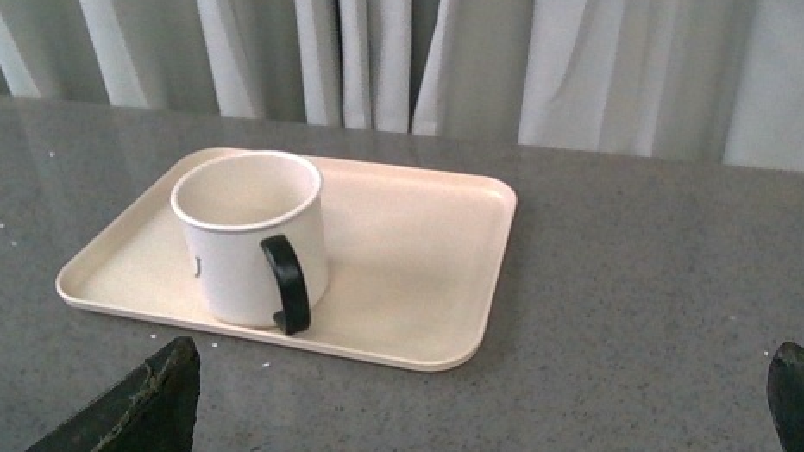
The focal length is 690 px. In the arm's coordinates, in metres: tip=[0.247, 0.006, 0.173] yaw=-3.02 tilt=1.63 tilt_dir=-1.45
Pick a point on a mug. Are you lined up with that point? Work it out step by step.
Mug: pixel (245, 207)
Going straight down, the gripper lands: below the image
Offset right in the image ≈ -0.140 m
Offset up in the image ≈ 0.352 m
Image right, in the arm's axes = (cos(yaw), sin(yaw)) = (cos(-3.02), sin(-3.02)) = (-0.993, -0.121)
Image up, in the arm's axes = (-sin(yaw), cos(yaw)) = (0.121, -0.993)
Move = offset right · image right + offset up · image up = -0.140 · (-0.993, -0.121) + 0.352 · (0.121, -0.993) = (0.182, -0.333) m
New position = tip + move = (0.247, 0.006) + (0.182, -0.333) = (0.429, -0.327) m
Distance to move = √(0.182² + (-0.333)²) = 0.379 m
Lined up (within 0.02 m)? 0.379 ≥ 0.02, so no
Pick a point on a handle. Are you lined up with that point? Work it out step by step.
Handle: pixel (280, 254)
Going straight down, the gripper lands: below the image
Offset right in the image ≈ -0.098 m
Offset up in the image ≈ 0.264 m
Image right, in the arm's axes = (cos(yaw), sin(yaw)) = (cos(-3.02), sin(-3.02)) = (-0.993, -0.121)
Image up, in the arm's axes = (-sin(yaw), cos(yaw)) = (0.121, -0.993)
Move = offset right · image right + offset up · image up = -0.098 · (-0.993, -0.121) + 0.264 · (0.121, -0.993) = (0.129, -0.250) m
New position = tip + move = (0.247, 0.006) + (0.129, -0.250) = (0.376, -0.244) m
Distance to move = √(0.129² + (-0.250)²) = 0.281 m
Lined up (within 0.02 m)? 0.281 ≥ 0.02, so no
